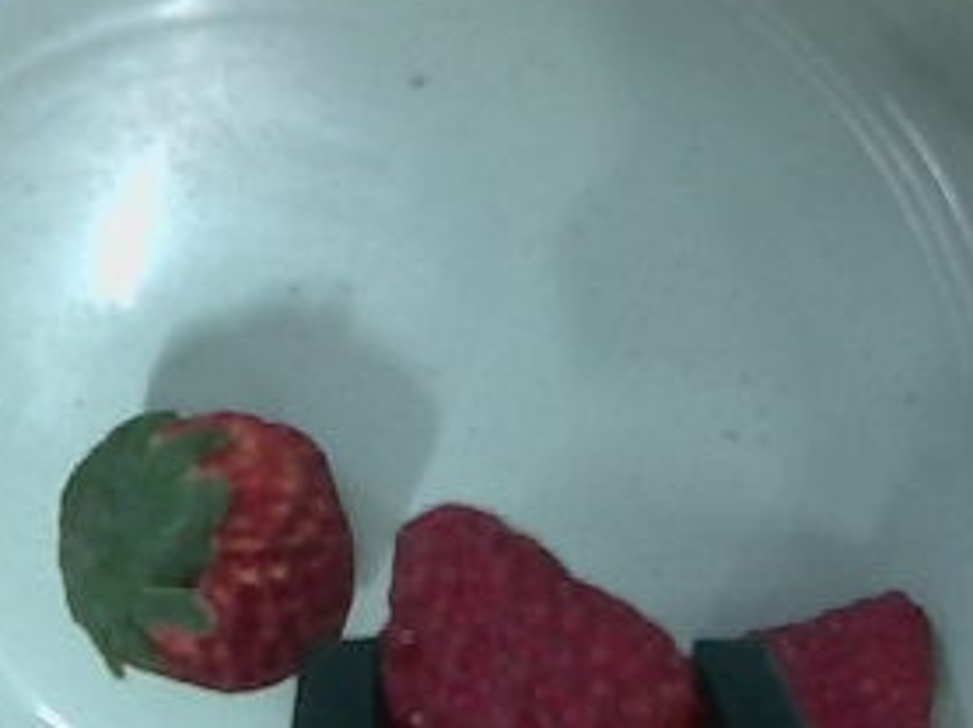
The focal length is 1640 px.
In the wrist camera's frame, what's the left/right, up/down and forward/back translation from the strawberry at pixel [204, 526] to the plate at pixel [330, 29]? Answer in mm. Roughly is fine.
13 millimeters to the right, 50 millimeters up and 5 millimeters back.
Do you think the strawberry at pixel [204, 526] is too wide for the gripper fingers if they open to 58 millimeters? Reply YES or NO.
NO.
